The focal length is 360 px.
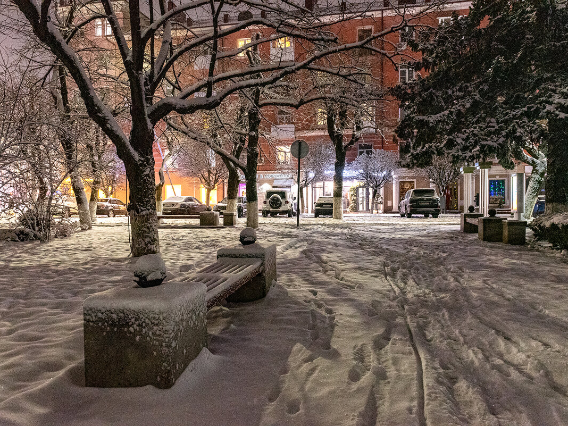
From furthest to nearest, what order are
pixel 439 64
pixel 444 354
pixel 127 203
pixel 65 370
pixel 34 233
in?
pixel 439 64 > pixel 34 233 > pixel 127 203 > pixel 444 354 > pixel 65 370

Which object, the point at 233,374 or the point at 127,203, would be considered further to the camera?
the point at 127,203

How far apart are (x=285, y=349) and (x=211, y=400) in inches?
38.2

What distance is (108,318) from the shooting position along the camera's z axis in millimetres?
2321

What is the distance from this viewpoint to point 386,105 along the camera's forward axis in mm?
12323

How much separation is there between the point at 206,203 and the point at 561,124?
33655 millimetres

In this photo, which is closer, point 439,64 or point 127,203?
point 127,203

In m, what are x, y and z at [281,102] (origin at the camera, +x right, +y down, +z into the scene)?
(-0.09, -3.63, 11.96)

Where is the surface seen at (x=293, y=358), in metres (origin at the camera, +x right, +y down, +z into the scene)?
(0.08, 1.22, 3.04)

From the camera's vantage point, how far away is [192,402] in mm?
2327

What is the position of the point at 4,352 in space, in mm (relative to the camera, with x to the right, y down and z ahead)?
(-2345, 1170, 3114)

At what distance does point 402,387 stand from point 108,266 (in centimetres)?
595

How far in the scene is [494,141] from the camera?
10.6 metres

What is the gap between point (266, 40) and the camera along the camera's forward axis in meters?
8.09

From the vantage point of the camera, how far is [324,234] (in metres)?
12.7

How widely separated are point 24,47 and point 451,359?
480 inches

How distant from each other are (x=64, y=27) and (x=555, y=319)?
1184cm

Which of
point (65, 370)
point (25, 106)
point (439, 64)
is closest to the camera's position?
point (65, 370)

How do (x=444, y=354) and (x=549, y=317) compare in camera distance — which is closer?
(x=444, y=354)

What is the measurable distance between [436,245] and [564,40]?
22.7 feet

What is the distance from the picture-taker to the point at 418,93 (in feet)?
40.3

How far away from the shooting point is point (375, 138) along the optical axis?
3832 cm

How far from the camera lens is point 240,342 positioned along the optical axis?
3.34 metres
